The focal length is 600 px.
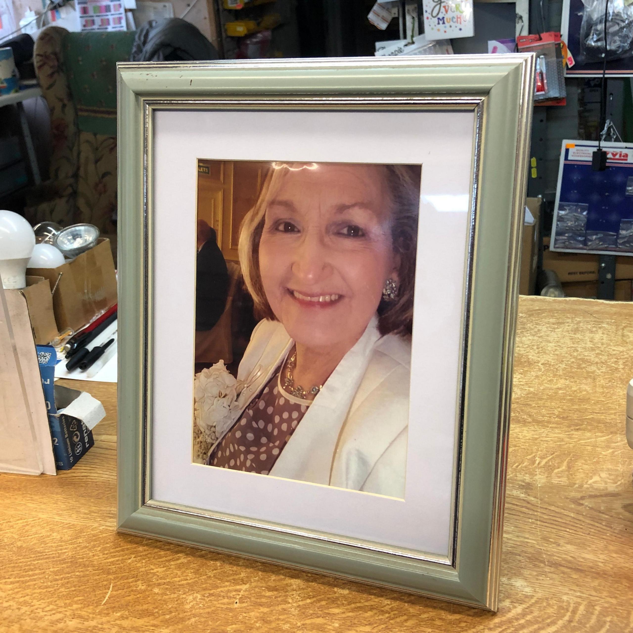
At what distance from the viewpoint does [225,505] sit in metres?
0.47

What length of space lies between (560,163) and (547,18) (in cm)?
42

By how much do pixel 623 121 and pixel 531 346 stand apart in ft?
4.56

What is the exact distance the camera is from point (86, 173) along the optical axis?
83.3 inches

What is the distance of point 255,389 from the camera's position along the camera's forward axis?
1.51 ft

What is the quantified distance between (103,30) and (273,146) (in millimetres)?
2013

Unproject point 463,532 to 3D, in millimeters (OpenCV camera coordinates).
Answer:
(101, 148, 411)

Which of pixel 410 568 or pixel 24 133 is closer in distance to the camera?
pixel 410 568

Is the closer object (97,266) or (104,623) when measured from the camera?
(104,623)

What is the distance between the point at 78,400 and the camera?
0.59 metres

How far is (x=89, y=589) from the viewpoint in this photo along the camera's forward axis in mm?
447

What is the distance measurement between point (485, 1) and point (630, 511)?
5.54ft

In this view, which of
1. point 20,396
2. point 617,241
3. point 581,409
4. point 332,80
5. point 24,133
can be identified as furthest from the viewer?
point 24,133

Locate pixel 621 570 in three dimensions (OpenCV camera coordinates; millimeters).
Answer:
(231, 192, 452)

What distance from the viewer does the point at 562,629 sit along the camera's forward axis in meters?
0.41

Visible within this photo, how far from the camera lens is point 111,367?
78cm

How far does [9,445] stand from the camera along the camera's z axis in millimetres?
558

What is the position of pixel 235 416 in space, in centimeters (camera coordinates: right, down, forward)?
(-6, 8, 46)

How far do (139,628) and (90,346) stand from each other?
500 mm

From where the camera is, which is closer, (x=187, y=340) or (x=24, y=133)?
(x=187, y=340)

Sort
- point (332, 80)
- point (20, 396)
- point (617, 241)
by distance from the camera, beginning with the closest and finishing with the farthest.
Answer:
point (332, 80) → point (20, 396) → point (617, 241)

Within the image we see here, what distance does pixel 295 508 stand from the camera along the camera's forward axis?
1.47 ft

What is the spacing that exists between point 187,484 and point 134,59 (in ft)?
5.78
